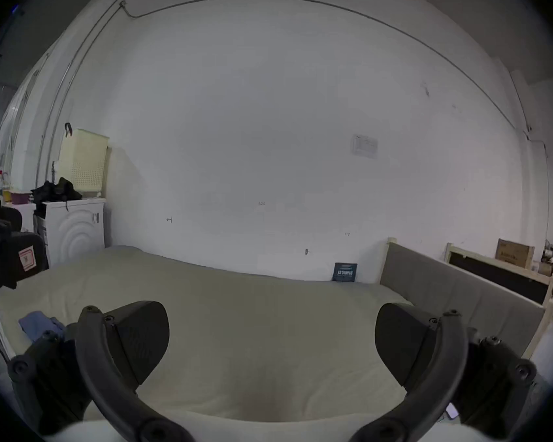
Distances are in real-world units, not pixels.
distance from point (361, 199) to point (403, 225)? Use a full sentence.

Taking depth into account, point (361, 199) and point (403, 225) are 45.1 cm apart.

How far does point (359, 334) lie from the point of view of this shot? Use a full sentence.

By my estimate, point (359, 334) is 62.9 cm from the camera.

Need depth of point (260, 53) from the camera. Use a full sentence.

Along the camera's viewing axis, point (260, 53) is 105.0 cm out.

